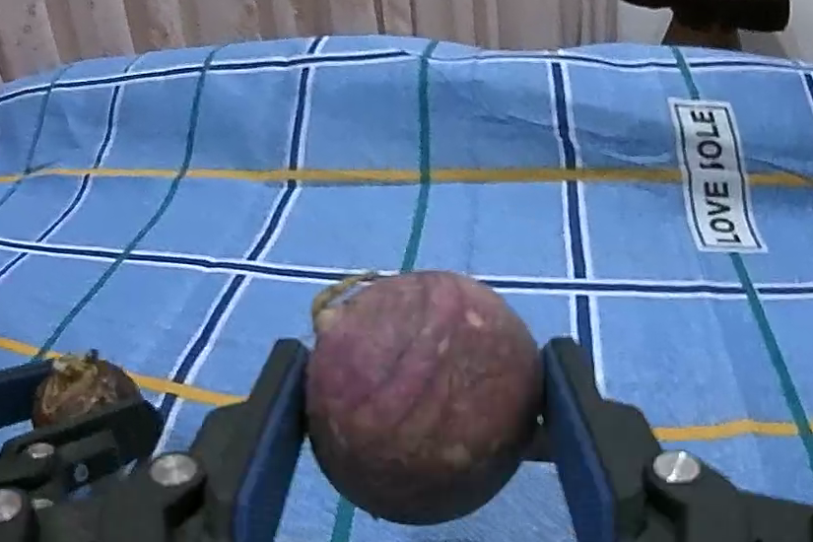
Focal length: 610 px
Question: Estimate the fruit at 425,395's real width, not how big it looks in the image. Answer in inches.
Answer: 1.6 in

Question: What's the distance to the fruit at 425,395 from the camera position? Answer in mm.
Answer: 95 mm

